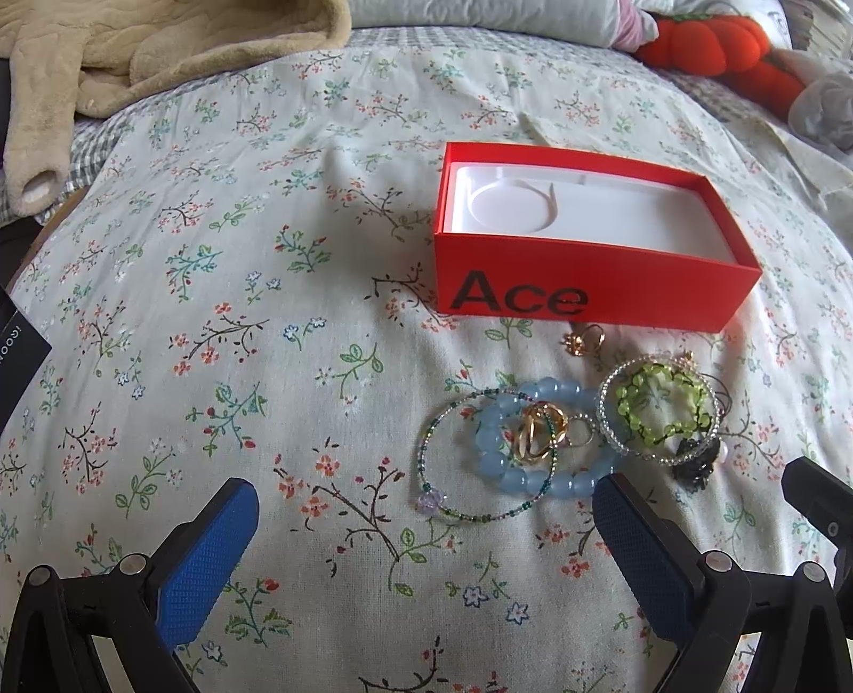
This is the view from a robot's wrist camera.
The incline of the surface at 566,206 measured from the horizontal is 9 deg.
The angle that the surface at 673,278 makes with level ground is 89 deg.
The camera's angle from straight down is 35 deg.
